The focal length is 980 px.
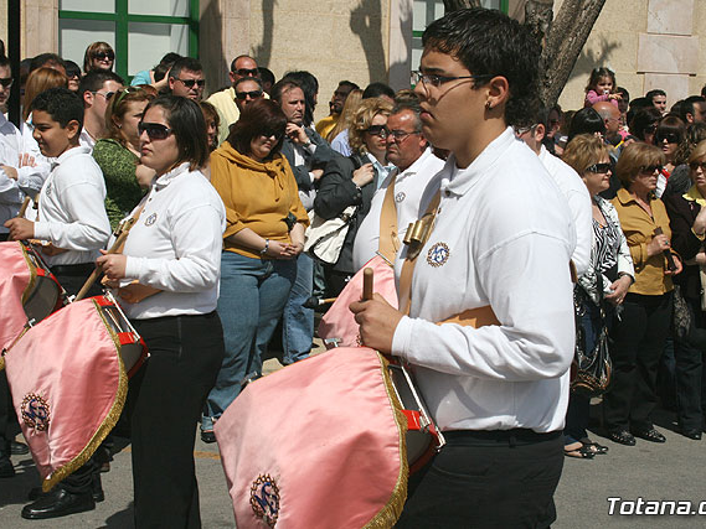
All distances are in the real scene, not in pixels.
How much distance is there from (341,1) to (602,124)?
5843 mm

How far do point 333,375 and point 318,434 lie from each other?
0.17 m

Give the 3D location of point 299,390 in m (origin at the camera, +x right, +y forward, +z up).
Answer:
(-0.14, 2.51, -0.32)

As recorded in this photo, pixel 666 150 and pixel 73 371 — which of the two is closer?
pixel 73 371

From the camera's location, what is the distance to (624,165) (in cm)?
714

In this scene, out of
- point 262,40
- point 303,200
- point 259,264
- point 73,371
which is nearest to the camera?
point 73,371

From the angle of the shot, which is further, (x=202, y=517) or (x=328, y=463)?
(x=202, y=517)

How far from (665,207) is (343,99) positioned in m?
4.11

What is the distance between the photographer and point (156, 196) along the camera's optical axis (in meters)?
4.20

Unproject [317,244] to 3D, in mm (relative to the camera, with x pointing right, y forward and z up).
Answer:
(-278, 7584, 153)

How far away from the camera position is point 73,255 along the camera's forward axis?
544 centimetres

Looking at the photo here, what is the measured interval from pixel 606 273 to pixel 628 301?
2.11 feet

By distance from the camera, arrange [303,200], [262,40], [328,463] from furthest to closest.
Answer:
[262,40] → [303,200] → [328,463]

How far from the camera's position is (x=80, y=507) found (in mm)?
5248

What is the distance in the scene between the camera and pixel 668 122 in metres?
9.08

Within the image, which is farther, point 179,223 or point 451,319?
point 179,223

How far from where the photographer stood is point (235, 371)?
669cm

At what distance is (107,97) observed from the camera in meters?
6.91

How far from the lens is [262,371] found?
26.3 ft

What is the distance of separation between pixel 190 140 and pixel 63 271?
160 centimetres

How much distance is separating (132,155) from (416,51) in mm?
8020

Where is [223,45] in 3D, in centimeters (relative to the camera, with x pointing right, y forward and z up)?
(-156, 1191, 266)

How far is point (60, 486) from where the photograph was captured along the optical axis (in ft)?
17.1
